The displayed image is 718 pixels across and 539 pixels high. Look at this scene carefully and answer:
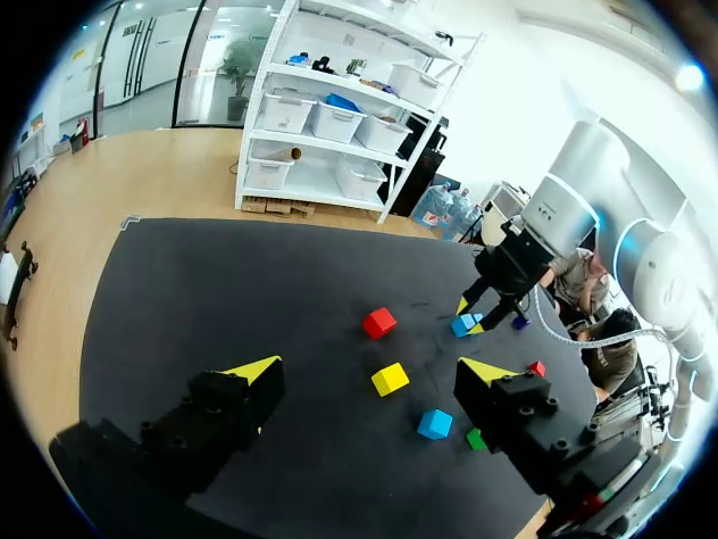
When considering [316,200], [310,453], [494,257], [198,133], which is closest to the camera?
[310,453]

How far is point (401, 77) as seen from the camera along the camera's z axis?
1120mm

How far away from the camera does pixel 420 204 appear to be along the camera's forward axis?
2.15 meters

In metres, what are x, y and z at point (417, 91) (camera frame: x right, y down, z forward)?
(0.342, -1.088, 1.131)

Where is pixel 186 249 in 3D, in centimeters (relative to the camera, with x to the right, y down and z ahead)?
(-26.8, -3.2, 30.1)

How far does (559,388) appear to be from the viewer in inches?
15.24

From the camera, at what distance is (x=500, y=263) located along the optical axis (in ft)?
0.92

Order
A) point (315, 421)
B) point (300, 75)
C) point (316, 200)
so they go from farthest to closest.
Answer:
point (316, 200)
point (300, 75)
point (315, 421)

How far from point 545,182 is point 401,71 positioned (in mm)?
1446

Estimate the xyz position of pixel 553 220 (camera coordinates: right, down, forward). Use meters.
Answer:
(0.238, -0.063, 0.217)

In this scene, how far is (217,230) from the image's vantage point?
35.0 cm

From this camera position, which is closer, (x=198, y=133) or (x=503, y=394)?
(x=503, y=394)

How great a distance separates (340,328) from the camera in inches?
12.72

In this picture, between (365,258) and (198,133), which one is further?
(198,133)

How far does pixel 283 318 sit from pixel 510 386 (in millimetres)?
281

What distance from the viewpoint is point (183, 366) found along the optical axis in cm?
20.2

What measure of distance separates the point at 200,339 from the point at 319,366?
0.501 ft

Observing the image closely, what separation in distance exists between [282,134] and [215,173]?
0.89m

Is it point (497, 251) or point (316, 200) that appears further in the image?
point (316, 200)

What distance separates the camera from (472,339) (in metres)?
0.40

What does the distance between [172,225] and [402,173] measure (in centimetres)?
160.6

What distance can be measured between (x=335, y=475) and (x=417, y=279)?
0.37 m

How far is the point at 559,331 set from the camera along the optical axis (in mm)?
557
